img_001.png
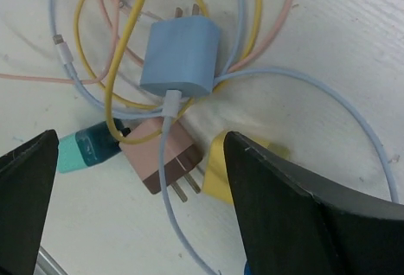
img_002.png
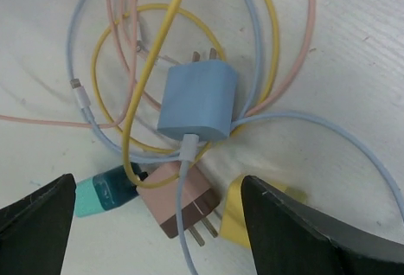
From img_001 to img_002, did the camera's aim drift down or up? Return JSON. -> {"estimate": "up"}
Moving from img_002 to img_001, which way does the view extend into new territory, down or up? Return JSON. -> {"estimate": "down"}
